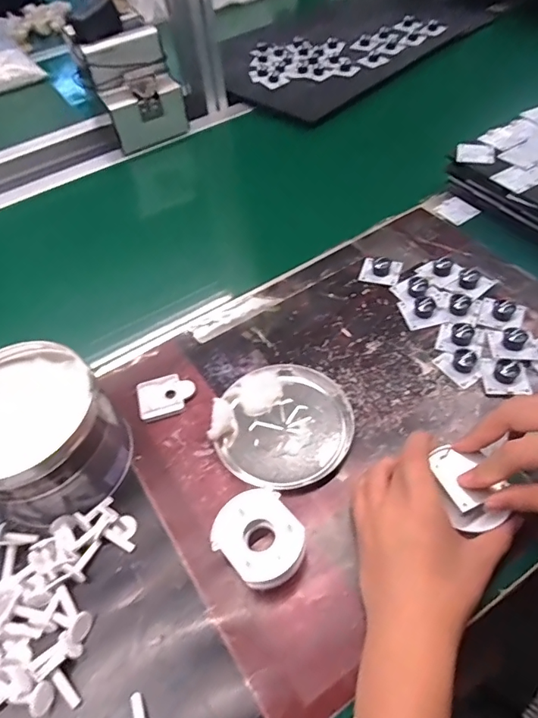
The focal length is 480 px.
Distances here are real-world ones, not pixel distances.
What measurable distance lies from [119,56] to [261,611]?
31.69 inches

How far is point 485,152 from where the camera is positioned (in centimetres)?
62.9

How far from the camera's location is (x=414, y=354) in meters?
0.49

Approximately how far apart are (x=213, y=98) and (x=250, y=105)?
0.224 feet

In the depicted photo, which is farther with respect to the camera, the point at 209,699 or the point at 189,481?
the point at 189,481

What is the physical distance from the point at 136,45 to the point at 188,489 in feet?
2.31

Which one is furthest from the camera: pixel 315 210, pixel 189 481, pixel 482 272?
pixel 315 210

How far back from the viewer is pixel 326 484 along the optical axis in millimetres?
418

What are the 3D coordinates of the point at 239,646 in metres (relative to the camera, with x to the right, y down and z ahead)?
(-0.022, 0.211, 0.350)

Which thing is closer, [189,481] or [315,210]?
[189,481]

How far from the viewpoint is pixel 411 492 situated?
0.34 metres

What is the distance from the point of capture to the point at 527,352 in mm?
475

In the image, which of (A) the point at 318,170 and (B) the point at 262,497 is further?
(A) the point at 318,170

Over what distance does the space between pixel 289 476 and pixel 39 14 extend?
4.705 feet

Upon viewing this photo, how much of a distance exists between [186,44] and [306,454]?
0.76 meters

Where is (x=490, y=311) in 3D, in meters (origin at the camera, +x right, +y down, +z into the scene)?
(0.235, -0.051, 0.509)

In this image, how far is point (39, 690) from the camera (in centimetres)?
33.2

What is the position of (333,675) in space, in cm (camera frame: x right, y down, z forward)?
(4.5, 22.1, 33.3)

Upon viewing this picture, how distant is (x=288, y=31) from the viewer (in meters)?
1.32

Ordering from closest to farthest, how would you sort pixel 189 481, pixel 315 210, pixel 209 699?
pixel 209 699
pixel 189 481
pixel 315 210

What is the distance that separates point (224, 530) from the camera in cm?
36.8

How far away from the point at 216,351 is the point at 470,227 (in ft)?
1.20

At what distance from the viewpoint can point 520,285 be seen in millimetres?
543
